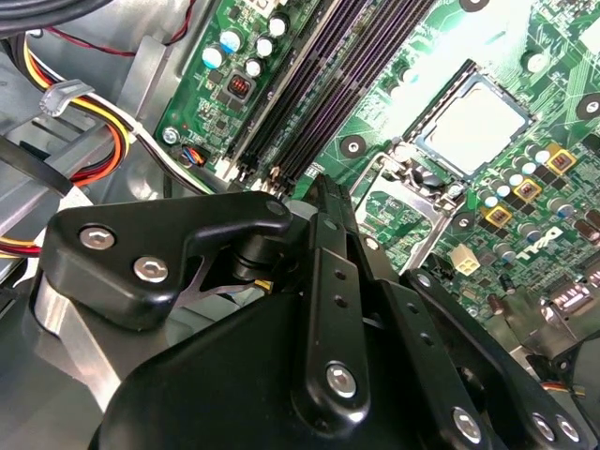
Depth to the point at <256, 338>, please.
around 7.2 cm

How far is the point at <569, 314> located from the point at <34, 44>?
around 31.3 cm

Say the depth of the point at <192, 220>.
around 9.1 cm

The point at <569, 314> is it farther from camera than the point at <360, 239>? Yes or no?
yes

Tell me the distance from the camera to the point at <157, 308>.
around 6.9 cm

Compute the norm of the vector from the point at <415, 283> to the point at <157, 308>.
around 7.8 cm

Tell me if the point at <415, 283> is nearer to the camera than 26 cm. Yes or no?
yes

